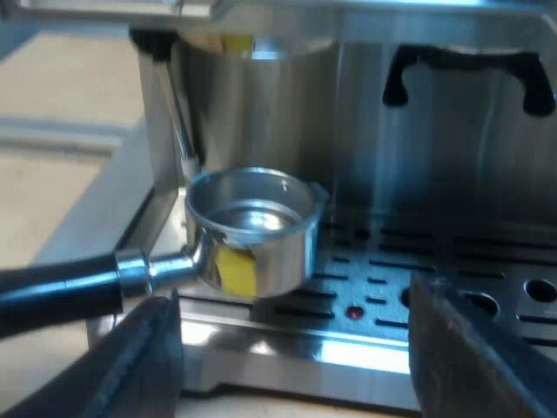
Q1. Quick one: point x=262, y=258 nearer the lens than the steel espresso machine at pixel x=452, y=157? Return JSON.
A1. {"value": true}

Q2. camera to point x=386, y=373 distance pls
In centimeters, please. Return JSON.
A2. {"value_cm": 28.9}

Q3. Tell me if point x=371, y=226 is farther away than point x=343, y=368. Return JSON.
A3. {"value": true}

Q4. What is the direct line distance between point x=262, y=258 and the steel espresso machine at pixel x=452, y=157 in centimeters? Return JSON.
A4. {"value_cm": 16.8}

Q5. What is the depth value of point x=318, y=379 in centimeters? Return JSON.
A5. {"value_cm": 30.7}

Q6. closer to camera: point x=116, y=239 or point x=98, y=147? Return JSON.
A6. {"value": "point x=116, y=239"}

Q7. Distance, point x=98, y=147 to point x=318, y=379 in centimeters? Return JSON.
A7. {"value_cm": 34.2}

